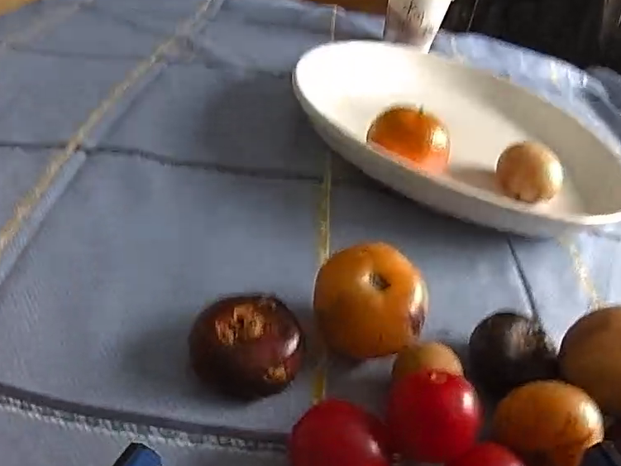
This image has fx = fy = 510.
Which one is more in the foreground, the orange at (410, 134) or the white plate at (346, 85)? The orange
